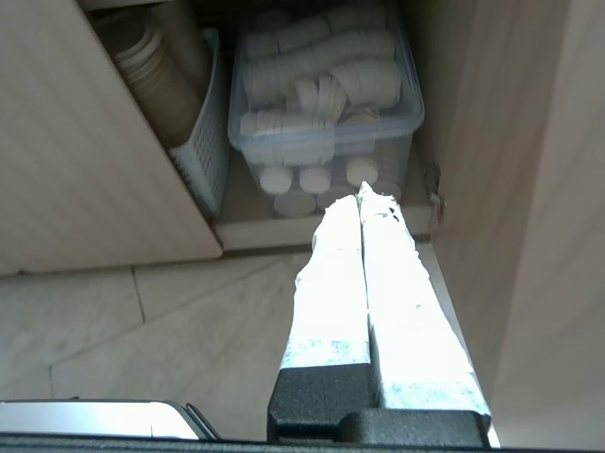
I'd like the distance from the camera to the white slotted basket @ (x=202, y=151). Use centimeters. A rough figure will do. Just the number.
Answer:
74
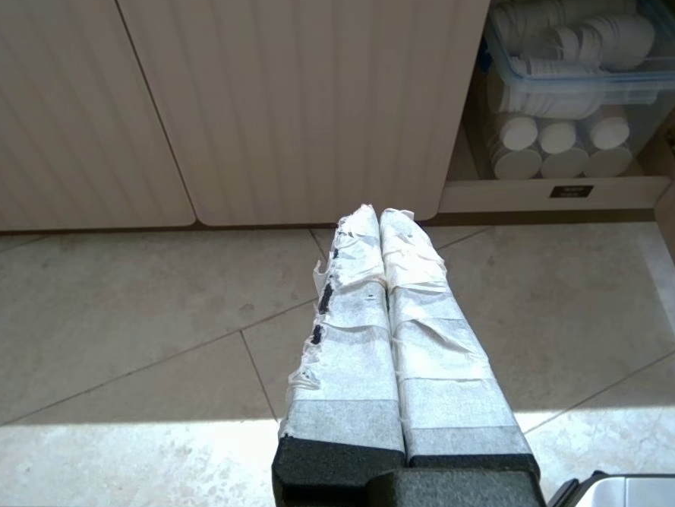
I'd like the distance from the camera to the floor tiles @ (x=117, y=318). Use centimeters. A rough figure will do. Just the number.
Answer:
84
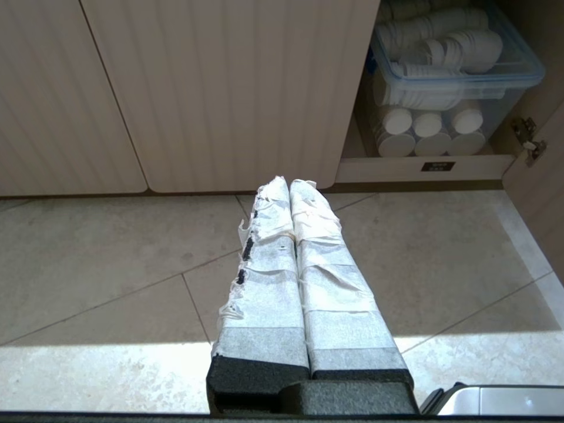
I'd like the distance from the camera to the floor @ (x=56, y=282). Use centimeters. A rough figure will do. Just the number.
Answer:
78
